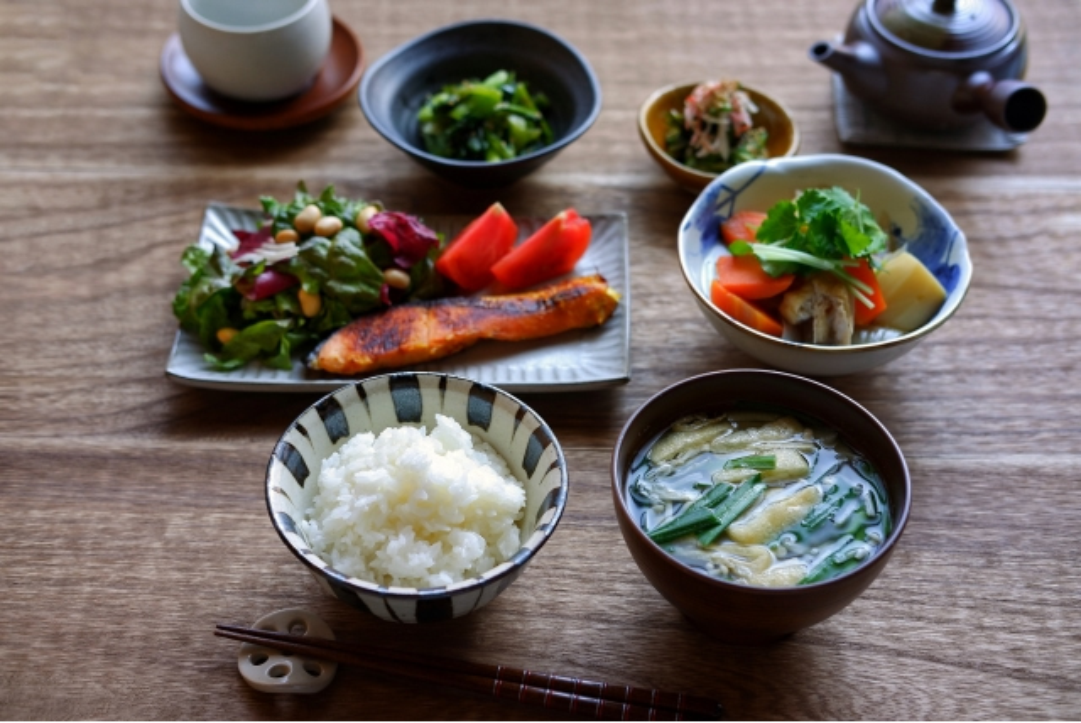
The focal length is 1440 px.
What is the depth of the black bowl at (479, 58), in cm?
92.1
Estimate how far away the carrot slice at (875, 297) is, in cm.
75.2
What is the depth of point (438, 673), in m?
0.625
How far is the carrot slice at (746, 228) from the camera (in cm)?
80.6
